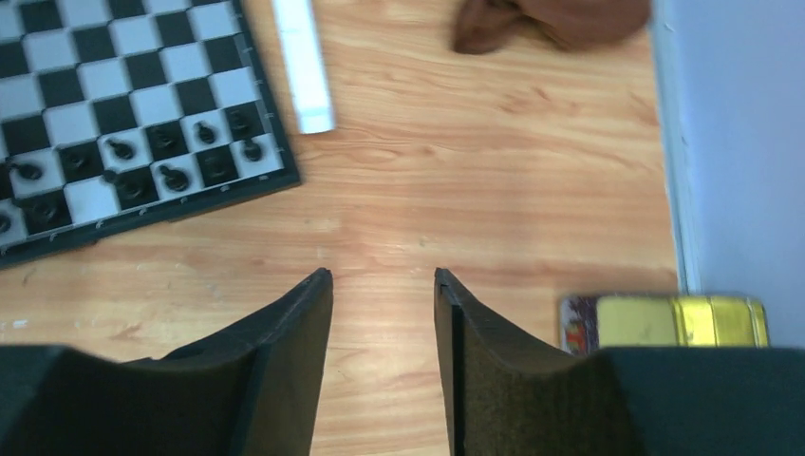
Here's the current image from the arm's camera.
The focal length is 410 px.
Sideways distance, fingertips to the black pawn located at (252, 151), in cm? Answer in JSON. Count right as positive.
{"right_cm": -11.4}
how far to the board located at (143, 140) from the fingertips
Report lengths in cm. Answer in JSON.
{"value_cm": 28.1}
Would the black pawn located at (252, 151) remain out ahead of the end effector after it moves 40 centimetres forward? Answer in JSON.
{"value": false}
